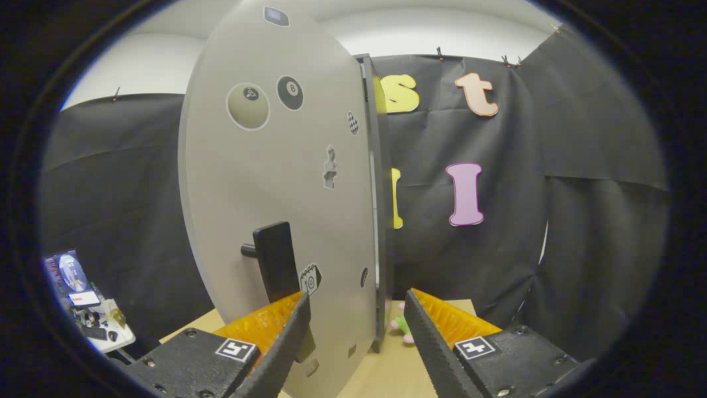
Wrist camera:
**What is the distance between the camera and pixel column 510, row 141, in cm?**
76.8cm

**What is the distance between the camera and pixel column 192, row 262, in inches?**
38.9in

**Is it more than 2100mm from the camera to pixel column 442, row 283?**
No

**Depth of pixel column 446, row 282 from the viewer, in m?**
0.929m

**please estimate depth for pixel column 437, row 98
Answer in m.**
0.849m

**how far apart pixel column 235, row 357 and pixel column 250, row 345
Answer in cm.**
1.2cm

